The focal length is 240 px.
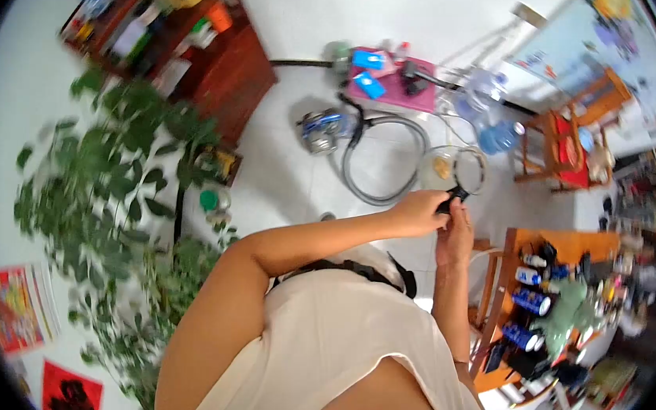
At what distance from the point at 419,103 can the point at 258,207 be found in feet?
3.789

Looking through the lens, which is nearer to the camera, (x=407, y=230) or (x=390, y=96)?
(x=407, y=230)

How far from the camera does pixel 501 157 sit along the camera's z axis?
4.304 ft

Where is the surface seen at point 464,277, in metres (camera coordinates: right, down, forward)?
(0.228, 0.126, 0.349)

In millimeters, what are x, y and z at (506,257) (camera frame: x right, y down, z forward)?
(675, 214, 725)

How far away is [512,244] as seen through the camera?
710 mm

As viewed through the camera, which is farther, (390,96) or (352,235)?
(390,96)

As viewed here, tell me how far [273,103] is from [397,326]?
4.721ft

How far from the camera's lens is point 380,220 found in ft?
1.127

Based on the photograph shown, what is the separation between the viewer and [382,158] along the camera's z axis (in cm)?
134.2

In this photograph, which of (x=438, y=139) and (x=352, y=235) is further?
(x=438, y=139)

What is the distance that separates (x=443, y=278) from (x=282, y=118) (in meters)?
1.338

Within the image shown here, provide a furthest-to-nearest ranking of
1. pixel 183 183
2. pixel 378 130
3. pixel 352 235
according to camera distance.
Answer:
1. pixel 183 183
2. pixel 378 130
3. pixel 352 235

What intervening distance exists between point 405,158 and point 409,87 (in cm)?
44.4

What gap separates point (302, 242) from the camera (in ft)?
1.083

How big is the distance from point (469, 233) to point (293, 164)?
123.4 centimetres

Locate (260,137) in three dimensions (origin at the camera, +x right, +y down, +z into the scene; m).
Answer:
(-0.424, -0.416, 1.438)

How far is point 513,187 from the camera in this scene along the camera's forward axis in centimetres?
131.2

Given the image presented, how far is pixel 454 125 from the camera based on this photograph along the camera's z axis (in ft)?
4.613

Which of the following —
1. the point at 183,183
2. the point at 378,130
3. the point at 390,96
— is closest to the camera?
the point at 390,96

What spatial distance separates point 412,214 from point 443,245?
3.91 inches

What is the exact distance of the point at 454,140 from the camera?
54.66 inches

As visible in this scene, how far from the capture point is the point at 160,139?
425 millimetres
